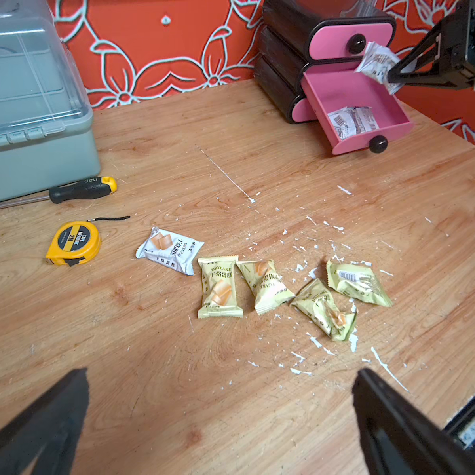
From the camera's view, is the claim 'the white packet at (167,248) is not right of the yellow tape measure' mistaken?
Yes
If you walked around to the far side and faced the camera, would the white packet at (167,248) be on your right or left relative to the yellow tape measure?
Left
